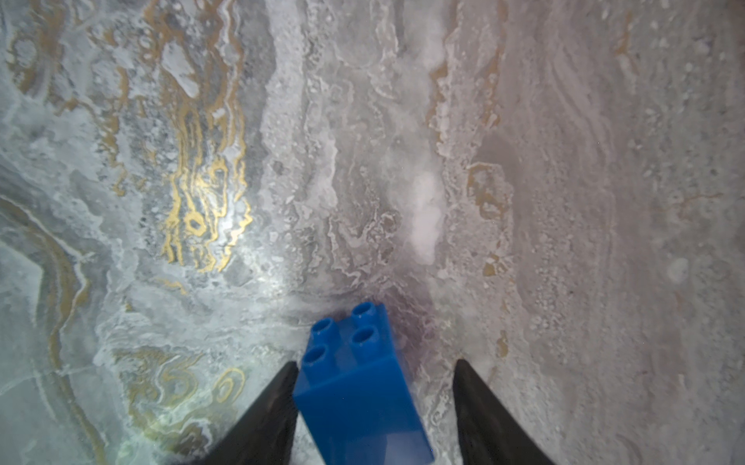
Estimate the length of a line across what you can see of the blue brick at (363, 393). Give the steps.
Physical size ≈ 3.1 cm
Endpoints: (302, 413), (404, 380)
Size in the image = sqrt((404 - 302)^2 + (413 - 380)^2) = 107 px
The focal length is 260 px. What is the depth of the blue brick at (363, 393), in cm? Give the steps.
Distance from the camera = focal length * physical size / size in the image = 260 * 3.1 / 107 = 7.5 cm
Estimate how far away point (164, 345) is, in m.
0.101
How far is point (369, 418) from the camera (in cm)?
7.6
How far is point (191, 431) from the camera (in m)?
0.108
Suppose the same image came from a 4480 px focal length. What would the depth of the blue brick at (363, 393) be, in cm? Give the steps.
Distance from the camera = focal length * physical size / size in the image = 4480 * 3.1 / 107 = 129.8 cm
